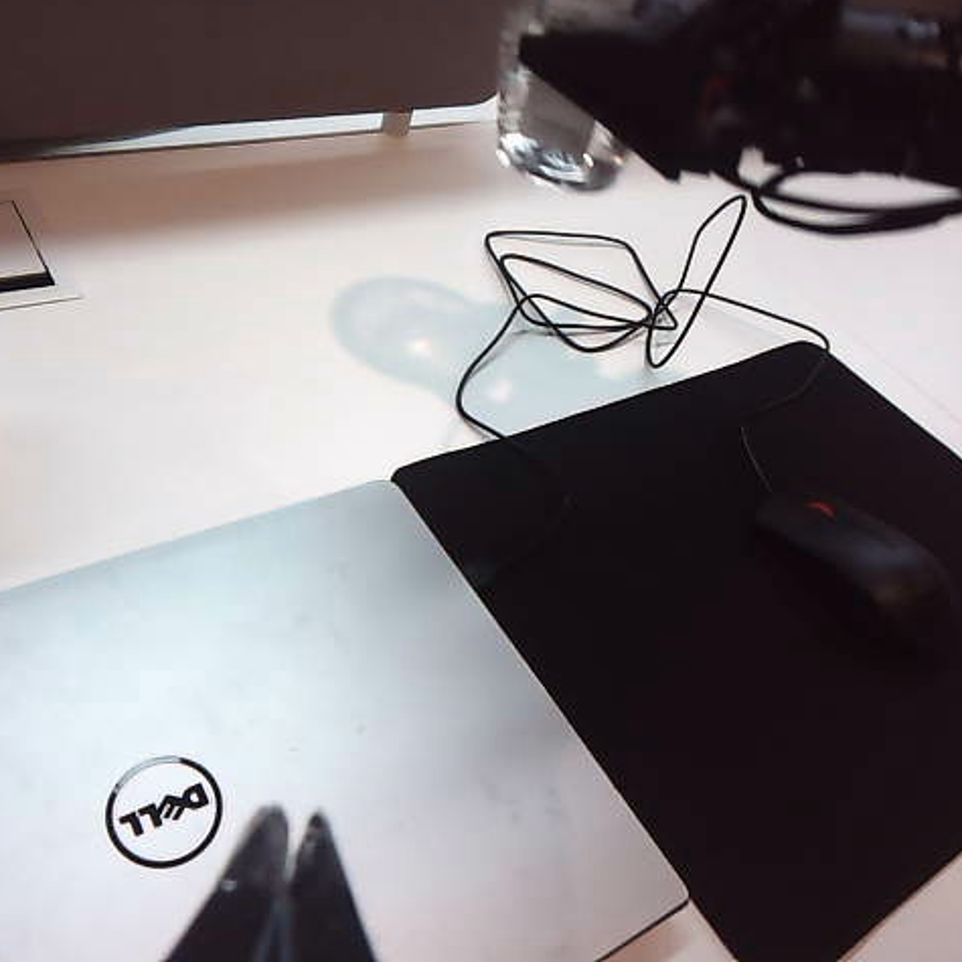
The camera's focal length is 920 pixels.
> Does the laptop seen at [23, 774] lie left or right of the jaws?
left
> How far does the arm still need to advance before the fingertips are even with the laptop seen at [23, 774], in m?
0.173
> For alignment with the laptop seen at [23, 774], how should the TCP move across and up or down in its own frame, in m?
0.122 left, 0.175 down
